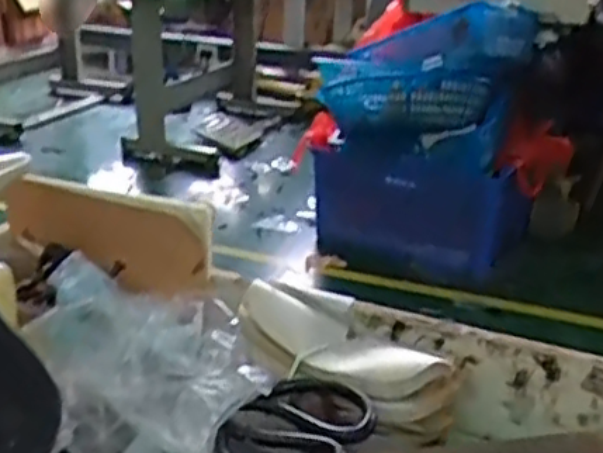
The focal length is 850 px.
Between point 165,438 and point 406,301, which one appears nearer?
point 165,438

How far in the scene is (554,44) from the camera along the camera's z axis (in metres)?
2.06

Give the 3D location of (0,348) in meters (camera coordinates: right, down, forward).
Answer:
(-0.194, 0.078, 0.542)

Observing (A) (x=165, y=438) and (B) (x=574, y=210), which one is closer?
(A) (x=165, y=438)

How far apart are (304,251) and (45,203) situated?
6.139 ft

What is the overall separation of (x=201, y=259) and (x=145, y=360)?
0.10m

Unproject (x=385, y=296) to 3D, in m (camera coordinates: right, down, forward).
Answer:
(0.241, 0.199, 2.425)

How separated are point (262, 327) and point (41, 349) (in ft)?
0.53

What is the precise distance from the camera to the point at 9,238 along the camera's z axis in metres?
0.74

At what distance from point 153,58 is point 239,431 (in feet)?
8.13

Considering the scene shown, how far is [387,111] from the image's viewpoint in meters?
2.16

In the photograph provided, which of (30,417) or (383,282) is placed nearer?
(30,417)

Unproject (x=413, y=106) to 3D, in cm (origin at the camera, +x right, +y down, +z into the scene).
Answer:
(27.9, -29.8, 210.4)

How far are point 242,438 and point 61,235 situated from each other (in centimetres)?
26.7

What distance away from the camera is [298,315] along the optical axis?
0.63 meters

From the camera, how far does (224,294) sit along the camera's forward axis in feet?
2.19

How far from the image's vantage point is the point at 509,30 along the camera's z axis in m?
1.84

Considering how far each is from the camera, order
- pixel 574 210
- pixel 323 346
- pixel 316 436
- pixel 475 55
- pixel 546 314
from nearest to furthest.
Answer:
1. pixel 316 436
2. pixel 323 346
3. pixel 475 55
4. pixel 546 314
5. pixel 574 210

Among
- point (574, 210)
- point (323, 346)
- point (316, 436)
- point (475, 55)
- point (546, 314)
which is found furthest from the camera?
point (574, 210)

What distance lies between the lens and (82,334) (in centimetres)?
61.8

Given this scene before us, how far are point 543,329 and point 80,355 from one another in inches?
80.16

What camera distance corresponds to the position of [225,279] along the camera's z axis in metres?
0.68

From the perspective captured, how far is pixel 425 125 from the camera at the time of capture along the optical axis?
2155 millimetres
